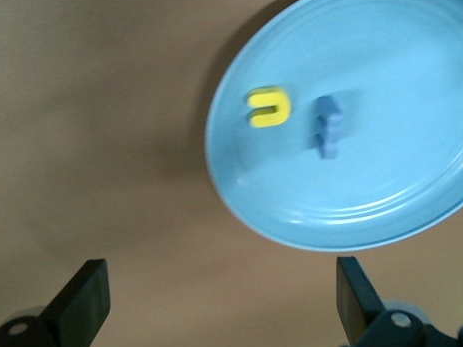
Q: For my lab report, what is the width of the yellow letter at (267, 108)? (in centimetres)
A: 2.4
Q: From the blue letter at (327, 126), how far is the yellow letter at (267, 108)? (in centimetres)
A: 3.9
